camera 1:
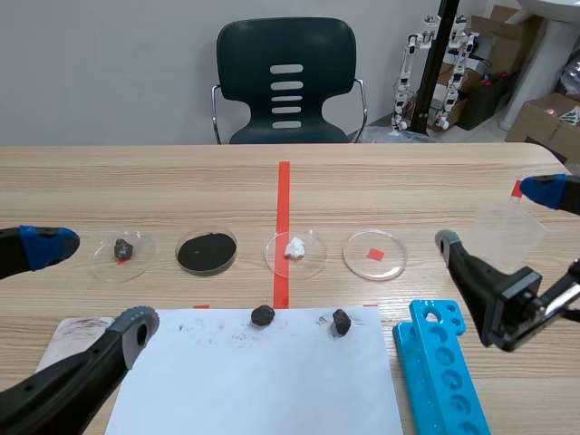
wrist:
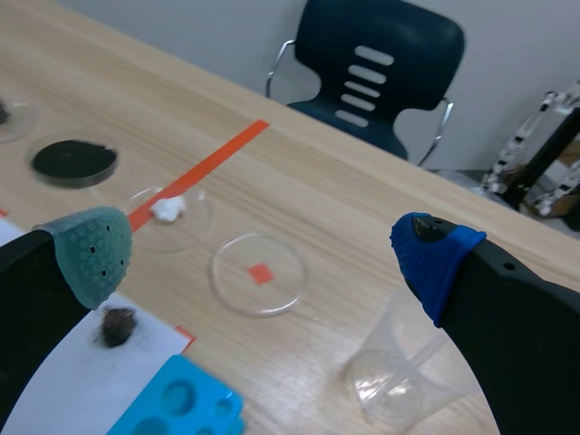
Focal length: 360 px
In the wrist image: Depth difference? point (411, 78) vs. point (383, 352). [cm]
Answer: 75.5 centimeters
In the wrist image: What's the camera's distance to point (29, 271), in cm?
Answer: 7.8 centimeters
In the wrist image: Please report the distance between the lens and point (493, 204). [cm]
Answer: 50.6 centimeters
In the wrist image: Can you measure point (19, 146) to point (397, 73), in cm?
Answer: 91.1 centimeters
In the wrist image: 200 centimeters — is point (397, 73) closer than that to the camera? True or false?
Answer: true
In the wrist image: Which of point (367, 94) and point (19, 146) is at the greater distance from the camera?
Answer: point (367, 94)
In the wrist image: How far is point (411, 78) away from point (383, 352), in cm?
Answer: 92.9 centimeters
